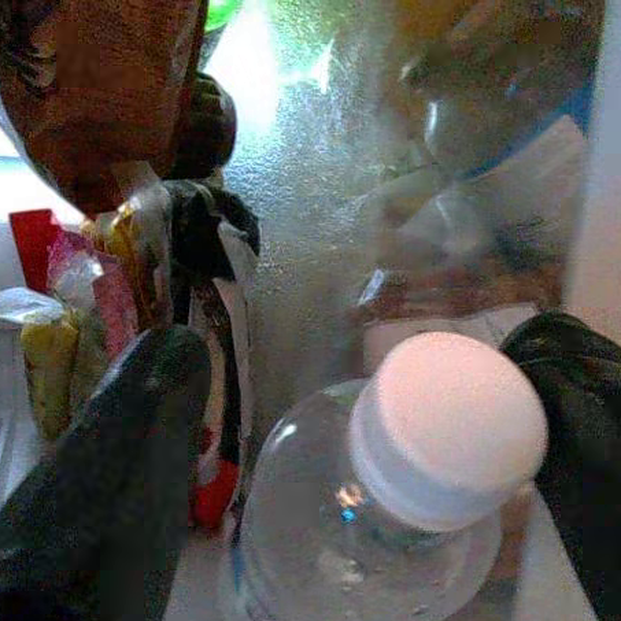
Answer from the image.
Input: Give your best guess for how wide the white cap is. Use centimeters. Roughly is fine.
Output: ~3 cm.
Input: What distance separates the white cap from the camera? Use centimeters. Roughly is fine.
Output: ~8 cm.
